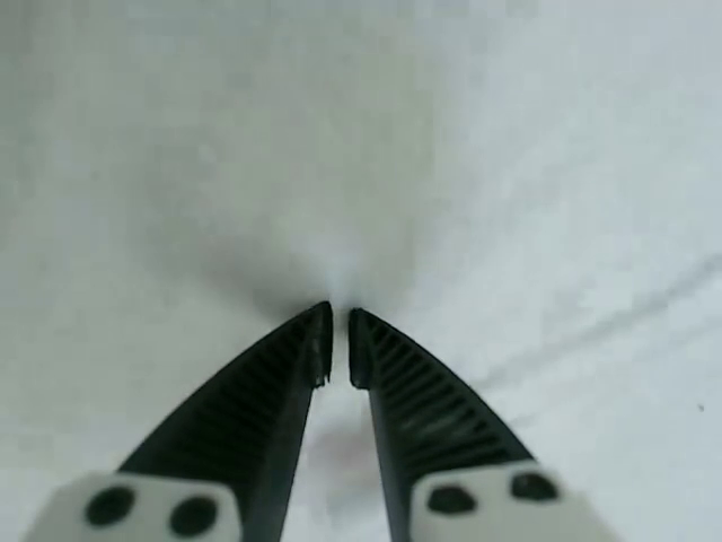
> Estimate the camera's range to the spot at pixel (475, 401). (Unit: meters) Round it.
About 0.10 m
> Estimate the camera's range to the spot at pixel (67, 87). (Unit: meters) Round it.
About 0.11 m
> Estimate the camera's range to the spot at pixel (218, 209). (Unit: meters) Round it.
About 0.13 m
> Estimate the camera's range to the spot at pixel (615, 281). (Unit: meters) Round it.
About 0.14 m
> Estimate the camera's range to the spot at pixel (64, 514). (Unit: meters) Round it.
About 0.07 m
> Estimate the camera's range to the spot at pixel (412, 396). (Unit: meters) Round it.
About 0.10 m
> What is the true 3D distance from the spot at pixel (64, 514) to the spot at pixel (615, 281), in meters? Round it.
About 0.14 m
